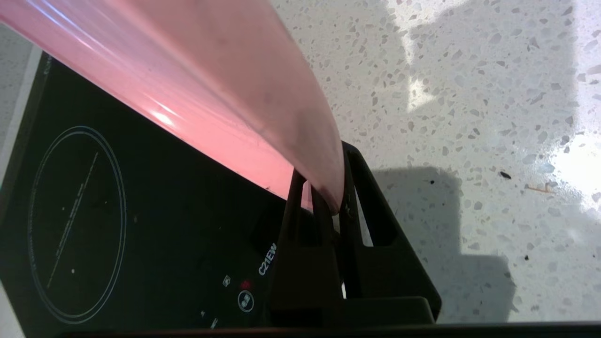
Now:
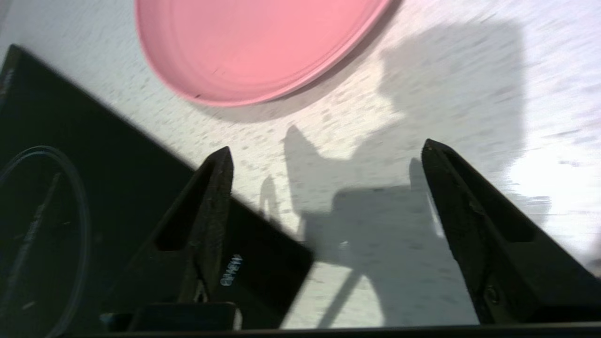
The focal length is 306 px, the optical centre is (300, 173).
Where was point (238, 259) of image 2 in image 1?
[274, 248]
